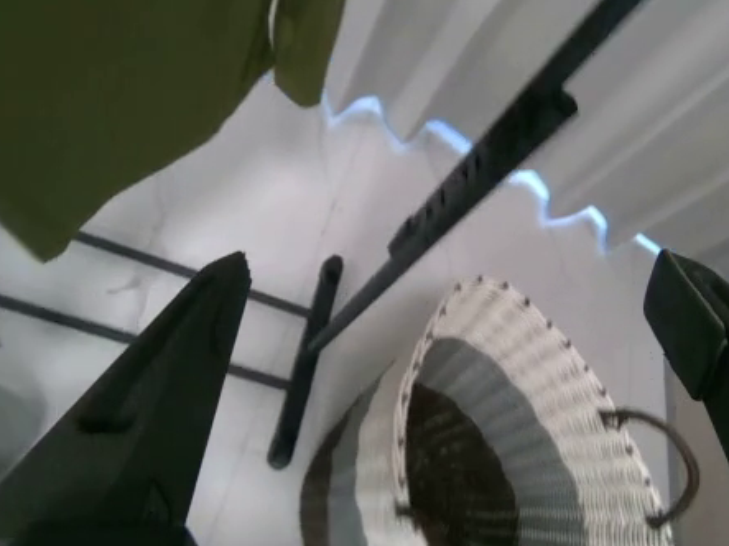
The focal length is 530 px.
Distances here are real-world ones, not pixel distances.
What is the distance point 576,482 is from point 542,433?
8.1 cm

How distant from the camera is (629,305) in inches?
51.94

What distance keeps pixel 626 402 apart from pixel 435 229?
0.94 metres

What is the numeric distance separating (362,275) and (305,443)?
0.34 m

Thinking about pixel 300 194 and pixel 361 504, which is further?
pixel 300 194

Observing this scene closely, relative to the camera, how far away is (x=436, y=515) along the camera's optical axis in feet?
2.98

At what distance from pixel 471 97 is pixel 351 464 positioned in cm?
84.2

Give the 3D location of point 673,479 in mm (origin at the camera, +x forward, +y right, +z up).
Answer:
(1154, 709, -474)

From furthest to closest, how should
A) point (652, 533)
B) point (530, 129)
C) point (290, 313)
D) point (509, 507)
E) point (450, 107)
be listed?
point (450, 107) > point (290, 313) > point (509, 507) > point (652, 533) > point (530, 129)

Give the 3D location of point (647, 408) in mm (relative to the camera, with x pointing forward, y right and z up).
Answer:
(1219, 679, -325)

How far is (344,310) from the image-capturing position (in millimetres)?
760

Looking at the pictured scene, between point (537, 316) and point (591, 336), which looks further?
point (591, 336)

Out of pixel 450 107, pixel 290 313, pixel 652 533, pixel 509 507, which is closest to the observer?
pixel 652 533

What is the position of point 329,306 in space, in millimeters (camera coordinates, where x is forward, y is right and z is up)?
(1019, -62, -63)

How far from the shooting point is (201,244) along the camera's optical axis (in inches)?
39.87

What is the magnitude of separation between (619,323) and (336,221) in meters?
0.75

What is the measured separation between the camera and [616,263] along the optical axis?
1354mm

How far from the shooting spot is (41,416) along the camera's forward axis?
2.752 feet

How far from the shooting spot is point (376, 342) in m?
1.05

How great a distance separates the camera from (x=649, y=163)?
3.649 feet

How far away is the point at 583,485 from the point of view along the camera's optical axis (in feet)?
2.35

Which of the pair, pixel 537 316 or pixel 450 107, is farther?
pixel 450 107

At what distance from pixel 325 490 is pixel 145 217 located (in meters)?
0.58
